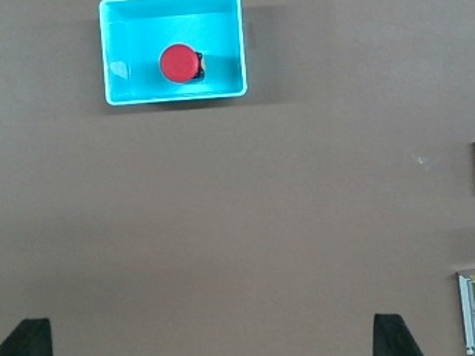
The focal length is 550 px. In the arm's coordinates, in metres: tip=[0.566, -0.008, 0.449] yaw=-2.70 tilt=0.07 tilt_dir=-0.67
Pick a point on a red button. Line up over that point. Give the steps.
Red button: pixel (179, 61)
Where the gripper would land: (255, 167)
Offset right in the picture ≈ -0.071 m
Offset up in the picture ≈ 0.115 m
Picture right, in the arm's axes = (cos(yaw), sin(yaw)) = (cos(-2.70), sin(-2.70)) = (-0.904, -0.427)
Picture up, in the arm's axes = (-sin(yaw), cos(yaw)) = (0.427, -0.904)
Move = offset right · picture right + offset up · picture up = -0.071 · (-0.904, -0.427) + 0.115 · (0.427, -0.904) = (0.113, -0.074) m
Goal = tip + move = (0.566, -0.008) + (0.113, -0.074) = (0.679, -0.082) m
Distance to move = √(0.113² + (-0.074)²) = 0.135 m
Already lined up (within 0.02 m)? 0.135 ≥ 0.02, so no
